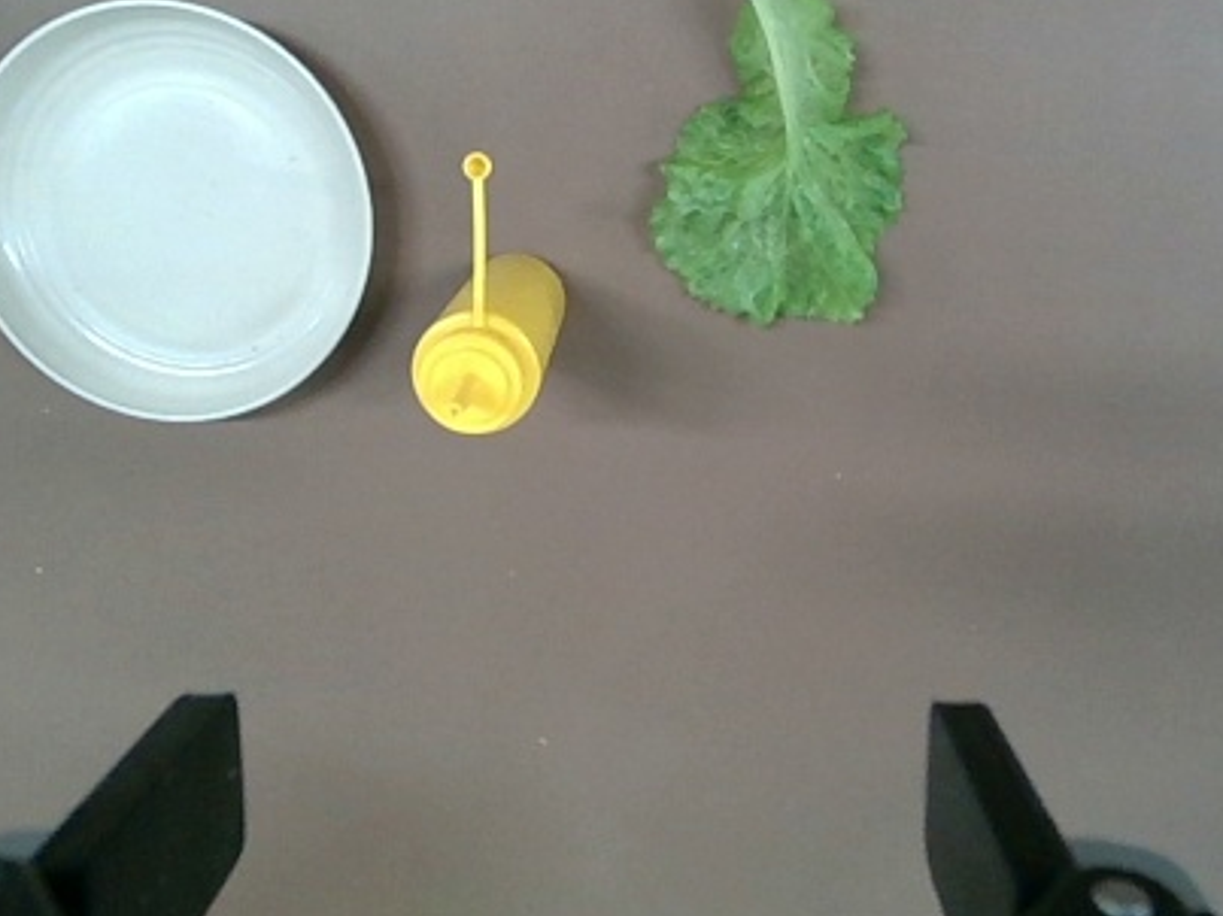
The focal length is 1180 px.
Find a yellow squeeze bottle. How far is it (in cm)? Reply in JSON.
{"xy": [477, 365], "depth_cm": 42.5}
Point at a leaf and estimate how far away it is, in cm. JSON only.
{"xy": [775, 207], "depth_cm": 54.3}
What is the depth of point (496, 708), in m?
0.619
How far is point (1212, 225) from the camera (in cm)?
55.9
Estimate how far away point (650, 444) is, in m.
0.588
